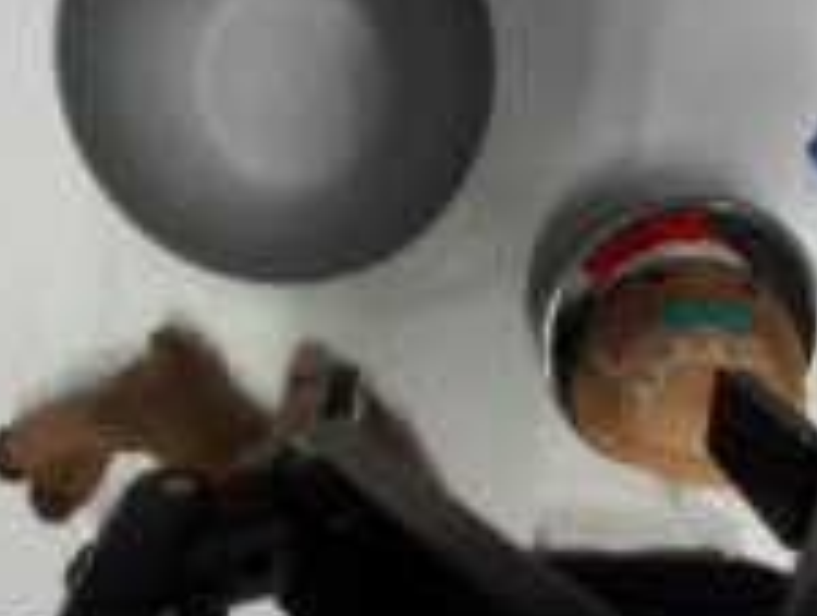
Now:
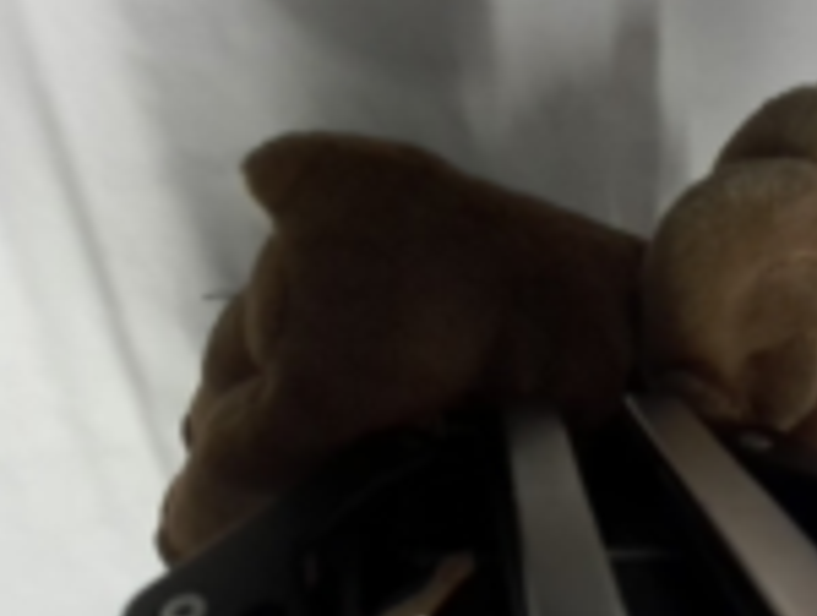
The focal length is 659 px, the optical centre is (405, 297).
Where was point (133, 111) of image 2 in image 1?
[49, 309]
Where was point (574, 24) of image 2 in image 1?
[328, 330]
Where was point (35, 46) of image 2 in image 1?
[1, 260]
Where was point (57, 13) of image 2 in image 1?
[19, 246]
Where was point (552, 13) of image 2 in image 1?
[316, 321]
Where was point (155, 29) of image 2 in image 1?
[75, 269]
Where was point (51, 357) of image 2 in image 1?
out of view
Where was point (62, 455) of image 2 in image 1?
out of view
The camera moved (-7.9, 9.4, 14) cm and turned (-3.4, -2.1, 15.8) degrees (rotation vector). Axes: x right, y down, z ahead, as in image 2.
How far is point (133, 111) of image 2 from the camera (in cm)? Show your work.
In image 1: (49, 309)
Lens distortion: small
Corrected for the turn = (49, 309) rotated by (3.4, 2.1, -15.8) degrees = (91, 362)
Shift in y = 362 − 111 = 251 px
Pixels from centre = 362 − 297 = 65 px
Depth = (focal length × move down − pixels from centre × move ahead) / shift = (659 × 9.4 − 65 × 14) / 251 = (6194.6 − 910) / 251 = 5284.6 / 251 = 21.1 cm
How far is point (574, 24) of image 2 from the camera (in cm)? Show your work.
In image 1: (328, 330)
Lens distortion: small
Corrected for the turn = (328, 330) rotated by (3.4, 2.1, -15.8) degrees = (359, 308)
Shift in y = 308 − 24 = 284 px
Pixels from centre = 308 − 297 = 11 px
Depth = (focal length × move down − pixels from centre × move ahead) / shift = (659 × 9.4 − 11 × 14) / 284 = (6194.6 − 154) / 284 = 6040.6 / 284 = 21.3 cm
